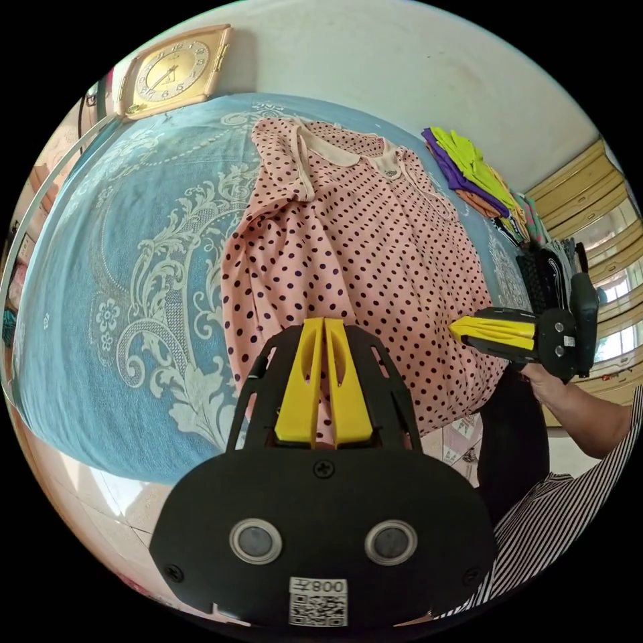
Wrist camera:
> How far is it from the surface at <172, 289> over to the surface at <369, 399>, in inches? Leave out the unit.
8.5
> What's the z-distance of the surface at <391, 191> from the camera, in inches? Leave out the unit.
12.0
> depth from camera for the surface at <172, 289>
(in inches) Leave out the unit.
6.4
> Judging from the image, how far is the surface at <181, 422> from the surface at <194, 262>, in inches? Leave out the unit.
6.7
> in the picture how much farther away the surface at <194, 262> is than the surface at <369, 399>
(in inches) Leave out the unit.
4.1
> How much distance separates the camera from the surface at <410, 315>, in inches? Leave out the unit.
9.5
> does the surface at <181, 422> sit further than 4 inches away from the lens
Yes or no?
yes
> Please compute the straight-line distance between the surface at <181, 299> and the surface at <391, 191>. (in inches) Leave out the unit.
15.8
